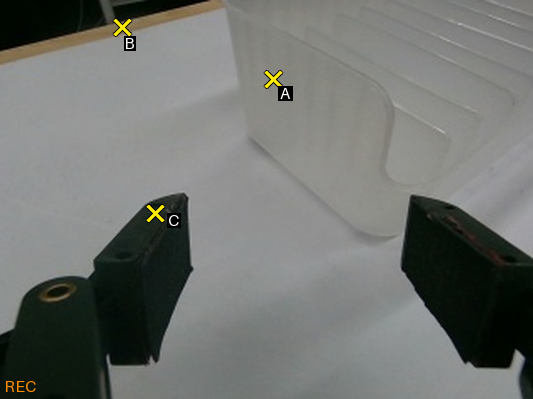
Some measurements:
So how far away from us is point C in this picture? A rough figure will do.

88 millimeters

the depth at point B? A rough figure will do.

387 millimeters

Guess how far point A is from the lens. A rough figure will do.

185 millimeters

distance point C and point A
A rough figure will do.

121 millimeters

